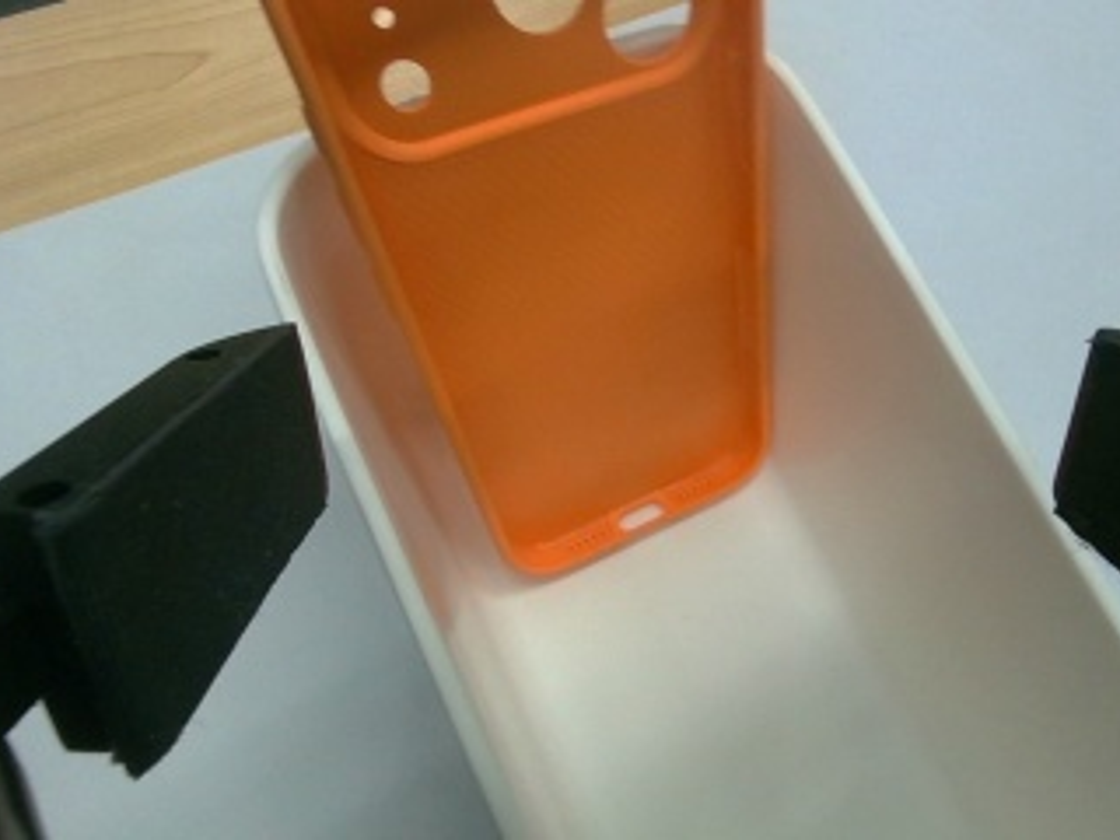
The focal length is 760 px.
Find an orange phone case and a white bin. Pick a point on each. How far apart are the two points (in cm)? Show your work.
Orange phone case: at (582, 299), depth ≈ 15.3 cm
White bin: at (929, 579), depth ≈ 16.1 cm
Offset in the image plane ≈ 9.3 cm
Depth offset = 16.1 - 15.3 = 0.8 cm
Total distance = √(offset in the image plane² + depth offset²) = √(9.3² + 0.8²) = 9.3 cm
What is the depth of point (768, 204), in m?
0.157
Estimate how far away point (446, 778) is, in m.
0.179
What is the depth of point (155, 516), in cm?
6.4
